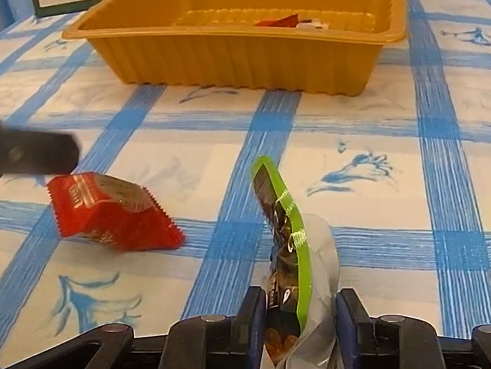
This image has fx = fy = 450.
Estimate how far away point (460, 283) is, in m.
0.20
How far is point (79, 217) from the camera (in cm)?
19.7
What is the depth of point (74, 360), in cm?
7.7
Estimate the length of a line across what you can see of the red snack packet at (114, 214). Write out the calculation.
True size ≈ 3.3 cm
Edges: (108, 244), (123, 180)
Size in pixels = √((123 − 108)² + (244 − 180)²) = 66 px
